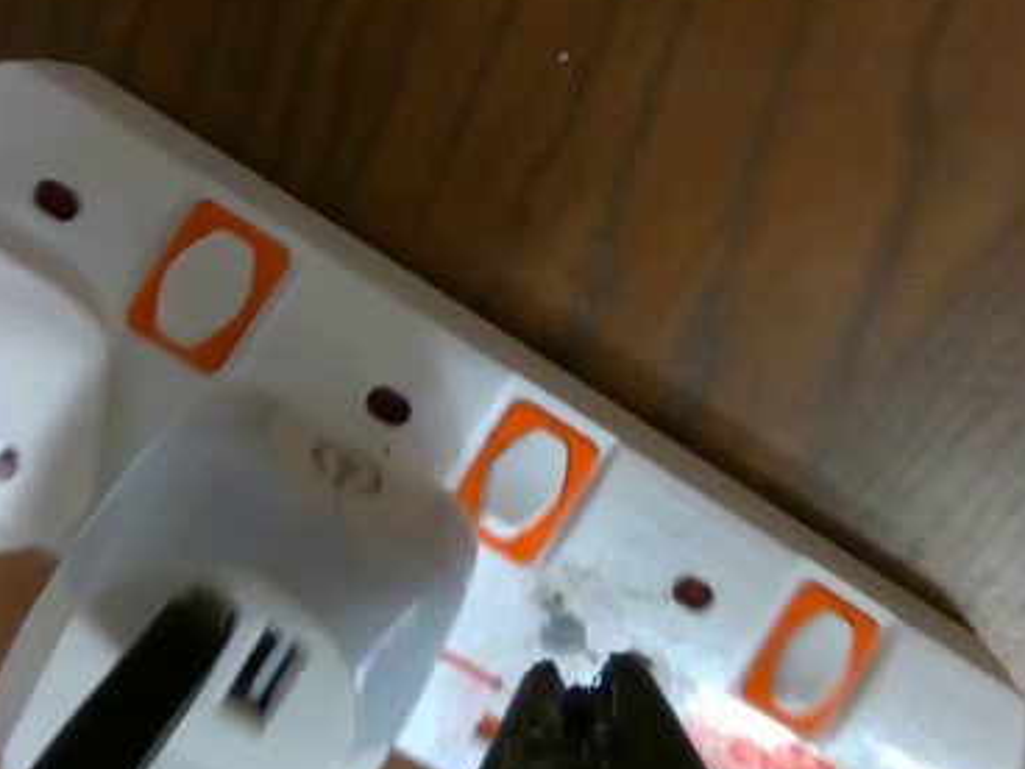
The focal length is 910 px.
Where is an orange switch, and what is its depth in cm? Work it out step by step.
Pixel: (811, 661)
Opposite edges: (777, 720), (847, 602)
Apparent size = √((847 - 777)² + (720 - 602)²) = 137 px
True size ≈ 2.2 cm
Depth = focal length × true size / apparent size = 910 × 2.2 / 137 = 14.6 cm
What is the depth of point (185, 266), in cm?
13.0
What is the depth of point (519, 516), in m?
0.137
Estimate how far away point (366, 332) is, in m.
0.134
